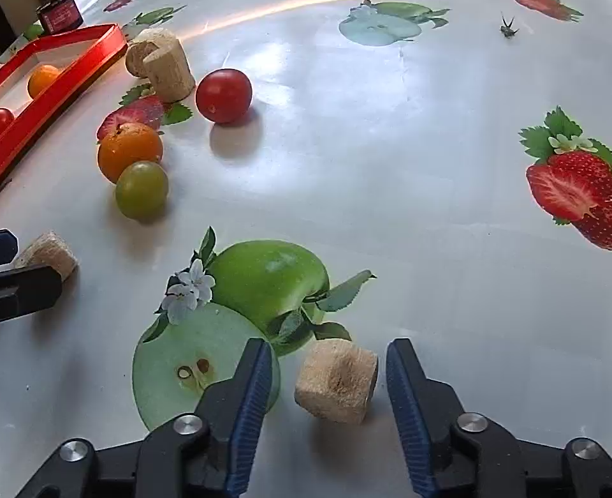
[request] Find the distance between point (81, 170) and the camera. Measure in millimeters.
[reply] 215 mm
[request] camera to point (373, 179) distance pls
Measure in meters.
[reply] 0.172 m
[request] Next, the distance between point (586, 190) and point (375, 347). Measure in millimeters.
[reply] 127 mm
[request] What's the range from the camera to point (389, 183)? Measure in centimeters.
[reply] 16.9 cm
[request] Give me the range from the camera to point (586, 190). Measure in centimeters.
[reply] 15.0 cm
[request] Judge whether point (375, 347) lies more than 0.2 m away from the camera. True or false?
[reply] false
